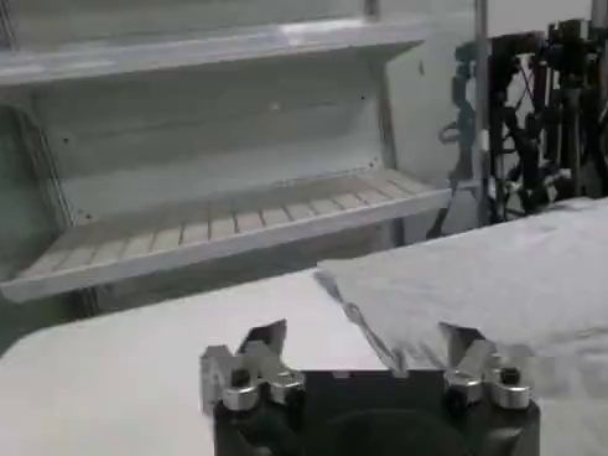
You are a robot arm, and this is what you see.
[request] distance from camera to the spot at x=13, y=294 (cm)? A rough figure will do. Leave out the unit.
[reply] 79
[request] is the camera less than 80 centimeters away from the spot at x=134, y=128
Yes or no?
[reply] no
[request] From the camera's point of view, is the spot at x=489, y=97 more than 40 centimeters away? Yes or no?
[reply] yes
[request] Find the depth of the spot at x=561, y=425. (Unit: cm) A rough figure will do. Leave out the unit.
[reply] 22
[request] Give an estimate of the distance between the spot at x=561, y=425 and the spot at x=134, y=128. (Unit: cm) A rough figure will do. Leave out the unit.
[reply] 112
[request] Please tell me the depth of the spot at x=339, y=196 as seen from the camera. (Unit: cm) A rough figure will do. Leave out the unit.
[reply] 102
